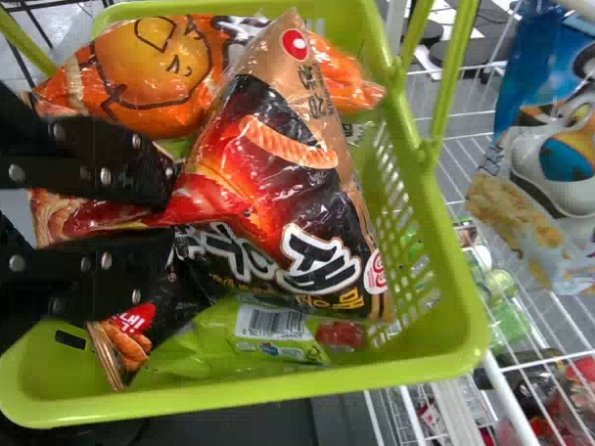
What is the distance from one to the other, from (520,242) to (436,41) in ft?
7.247

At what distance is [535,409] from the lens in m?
0.473

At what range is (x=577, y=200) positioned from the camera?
34.4 cm

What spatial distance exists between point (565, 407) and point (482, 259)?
0.288 metres

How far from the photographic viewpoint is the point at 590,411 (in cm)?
37.8

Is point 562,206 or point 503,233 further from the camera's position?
point 503,233

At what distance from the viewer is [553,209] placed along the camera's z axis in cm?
36.4

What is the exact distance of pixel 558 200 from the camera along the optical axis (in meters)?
0.359

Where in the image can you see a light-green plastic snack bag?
[270,335]

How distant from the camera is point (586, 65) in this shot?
1.112ft

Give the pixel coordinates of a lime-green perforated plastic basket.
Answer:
[459, 269]

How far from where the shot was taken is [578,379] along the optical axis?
0.388m

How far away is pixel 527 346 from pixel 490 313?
0.072 m

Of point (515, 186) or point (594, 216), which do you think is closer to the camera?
point (594, 216)

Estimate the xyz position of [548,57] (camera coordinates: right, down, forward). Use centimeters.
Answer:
(24.2, -16.0, 36.2)

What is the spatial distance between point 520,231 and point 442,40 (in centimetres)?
221.0

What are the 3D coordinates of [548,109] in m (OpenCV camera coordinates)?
(0.245, -0.112, 0.368)

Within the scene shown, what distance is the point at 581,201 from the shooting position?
34.1 centimetres

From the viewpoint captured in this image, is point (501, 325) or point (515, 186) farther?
point (501, 325)
